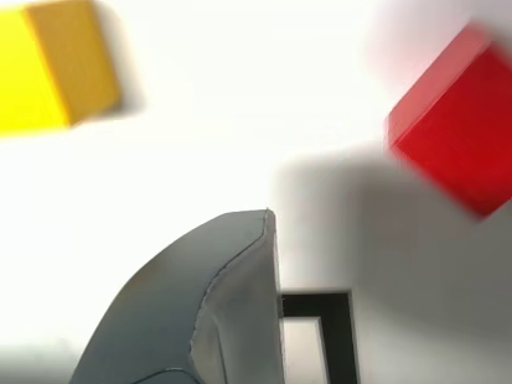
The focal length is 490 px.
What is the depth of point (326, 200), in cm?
20.6
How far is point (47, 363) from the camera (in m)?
0.31
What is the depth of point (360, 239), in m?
0.21
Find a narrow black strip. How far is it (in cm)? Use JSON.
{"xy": [326, 305], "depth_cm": 23.7}
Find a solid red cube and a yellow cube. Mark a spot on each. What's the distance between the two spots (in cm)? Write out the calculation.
Solid red cube: pixel (475, 123), depth ~ 13.8 cm
Yellow cube: pixel (29, 67), depth ~ 15.7 cm
Difference across the image ~ 14.0 cm
Depth difference = 15.7 - 13.8 = 1.9 cm
Straight-line distance = sqrt(difference across the image**2 + depth difference**2) = sqrt(14.0**2 + 1.9**2) = 14.1 cm
